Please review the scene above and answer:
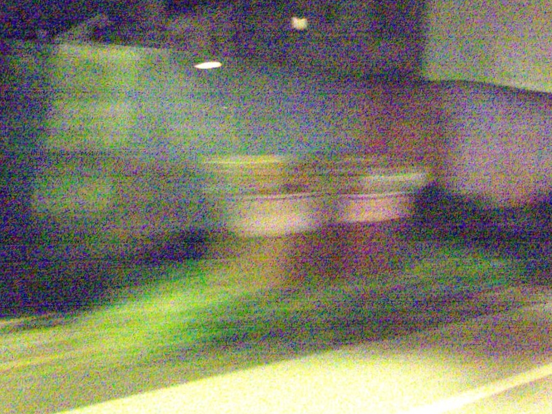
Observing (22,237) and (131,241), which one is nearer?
(131,241)

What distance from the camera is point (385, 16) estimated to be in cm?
2282

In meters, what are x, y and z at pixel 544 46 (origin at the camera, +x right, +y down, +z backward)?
(10.48, -5.99, -24.73)

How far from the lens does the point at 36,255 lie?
6.65 m

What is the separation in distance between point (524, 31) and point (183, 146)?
21.6 meters

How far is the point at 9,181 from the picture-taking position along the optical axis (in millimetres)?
7388

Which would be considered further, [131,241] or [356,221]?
[131,241]

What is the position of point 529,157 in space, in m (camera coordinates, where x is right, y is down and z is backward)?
(2.99, -0.55, -7.56)

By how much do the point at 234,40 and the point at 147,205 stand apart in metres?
26.2

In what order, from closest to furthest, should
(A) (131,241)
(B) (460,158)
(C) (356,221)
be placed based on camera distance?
1. (C) (356,221)
2. (A) (131,241)
3. (B) (460,158)

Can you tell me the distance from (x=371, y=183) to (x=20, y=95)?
12.6 ft

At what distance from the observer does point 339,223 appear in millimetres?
5303

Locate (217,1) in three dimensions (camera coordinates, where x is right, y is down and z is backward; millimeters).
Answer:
(-2688, -9174, -31183)

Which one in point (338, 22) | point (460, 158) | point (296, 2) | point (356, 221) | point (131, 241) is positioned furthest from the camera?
point (296, 2)

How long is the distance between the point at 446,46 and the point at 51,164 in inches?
687

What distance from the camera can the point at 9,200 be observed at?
7.41 meters

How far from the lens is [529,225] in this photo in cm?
686

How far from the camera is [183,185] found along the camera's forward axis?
19.0 ft

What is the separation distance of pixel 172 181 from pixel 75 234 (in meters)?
1.02

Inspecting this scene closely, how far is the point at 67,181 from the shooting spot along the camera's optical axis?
20.5 feet

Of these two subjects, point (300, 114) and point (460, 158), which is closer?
point (300, 114)

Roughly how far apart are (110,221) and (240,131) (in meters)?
1.29

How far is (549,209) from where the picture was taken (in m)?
7.52
